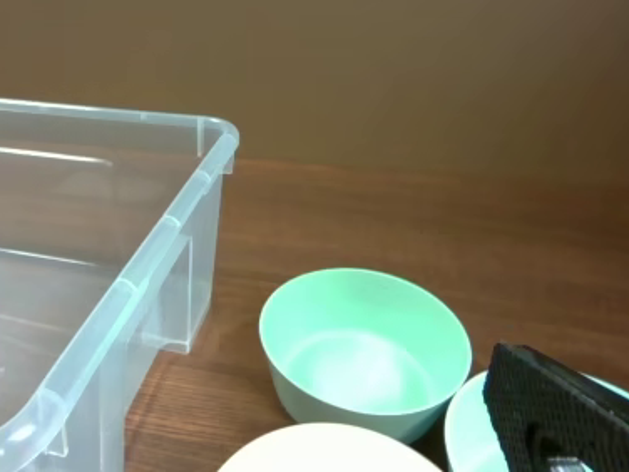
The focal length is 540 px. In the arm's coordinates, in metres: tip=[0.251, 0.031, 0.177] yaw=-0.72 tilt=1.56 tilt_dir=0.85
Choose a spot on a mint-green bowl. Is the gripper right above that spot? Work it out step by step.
Mint-green bowl: at (360, 347)
Spot straight below the gripper: below the image
Gap right in the image: about 0.081 m
Gap up in the image: about 0.204 m
Image right, in the arm's axes = (cos(yaw), sin(yaw)) = (cos(-0.72), sin(-0.72)) = (0.752, -0.659)
Image up, in the arm's axes = (-sin(yaw), cos(yaw)) = (0.659, 0.752)
Move = gap right * image right + gap up * image up = 0.081 * (0.752, -0.659) + 0.204 * (0.659, 0.752) = (0.195, 0.100) m
Target = tip + move = (0.251, 0.031) + (0.195, 0.100) = (0.446, 0.131) m
Length of the move = sqrt(0.195^2 + 0.100^2) = 0.219 m
Lined up (within 0.02 m)? 0.219 >= 0.02, so no
